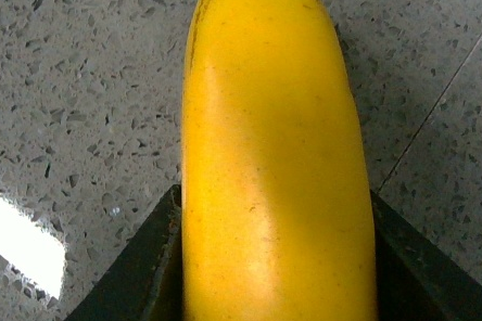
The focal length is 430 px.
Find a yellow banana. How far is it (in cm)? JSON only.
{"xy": [279, 249], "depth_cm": 6.7}
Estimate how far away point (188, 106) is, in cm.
8.2
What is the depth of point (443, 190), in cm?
11.7
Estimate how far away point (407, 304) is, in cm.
7.1
